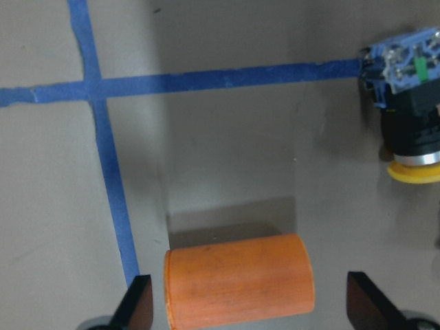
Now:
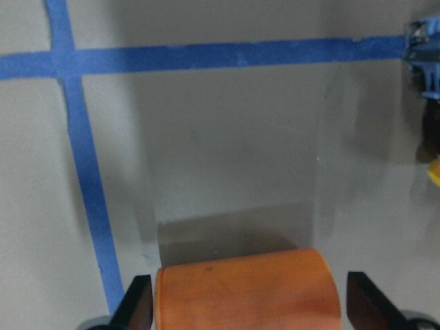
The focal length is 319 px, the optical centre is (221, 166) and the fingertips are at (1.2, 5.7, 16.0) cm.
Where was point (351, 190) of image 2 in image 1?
[325, 185]
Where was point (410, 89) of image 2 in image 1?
[366, 100]
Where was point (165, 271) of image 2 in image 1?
[172, 251]
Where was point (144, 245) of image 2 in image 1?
[156, 232]
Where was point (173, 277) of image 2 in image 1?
[179, 255]
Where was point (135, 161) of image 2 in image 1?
[148, 164]
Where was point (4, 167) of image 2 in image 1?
[46, 169]
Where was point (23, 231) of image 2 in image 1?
[60, 220]
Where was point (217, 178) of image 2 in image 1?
[213, 176]
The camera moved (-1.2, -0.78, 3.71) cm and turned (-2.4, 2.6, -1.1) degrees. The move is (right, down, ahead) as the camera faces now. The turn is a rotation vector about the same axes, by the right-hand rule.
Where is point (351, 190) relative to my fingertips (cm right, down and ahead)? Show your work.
In image 1: (325, 185)
Lens distortion: small
Without the rotation = (325, 185) rotated by (2.4, -2.6, 1.1) degrees = (309, 173)
Disparity in x = 309 − 351 = -42 px
Pixels from centre = 309 − 221 = 88 px
Depth = (focal length × move right − pixels from centre × move ahead) / disparity = (319 × (-1.2) − 88 × 3.71) / (-42) = (-382.8 − 326.48) / (-42) = -709.28 / (-42) = 16.9 cm
Right of the camera = (x − centre x) × depth / focal length = (351 − 221) × 16.9 / 319 = 6.9 cm
Down from the camera = (y − centre y) × depth / focal length = (190 − 166) × 16.9 / 319 = 1.3 cm
Offset = (right, down, depth) − fingertips = (6.9, 1.3, 16.9) − (1.2, 5.7, 16.0) = (5.7, -4.4, 0.9) cm
Would the fingertips close on that exact spot? no
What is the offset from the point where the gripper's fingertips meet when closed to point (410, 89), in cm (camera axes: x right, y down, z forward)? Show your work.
In image 1: (366, 100)
Lens distortion: small
Without the rotation = (366, 100) rotated by (2.4, -2.6, 1.1) degrees = (351, 90)
Disparity in x = 351 − 410 = -59 px
Pixels from centre = 351 − 221 = 130 px
Depth = (focal length × move right − pixels from centre × move ahead) / disparity = (319 × (-1.2) − 130 × 3.71) / (-59) = (-382.8 − 482.3) / (-59) = -865.1 / (-59) = 14.7 cm
Right of the camera = (x − centre x) × depth / focal length = (410 − 221) × 14.7 / 319 = 8.7 cm
Down from the camera = (y − centre y) × depth / focal length = (89 − 166) × 14.7 / 319 = -3.5 cm
Offset = (right, down, depth) − fingertips = (8.7, -3.5, 14.7) − (1.2, 5.7, 16.0) = (7.5, -9.2, -1.3) cm
Would the fingertips close on that exact spot? no
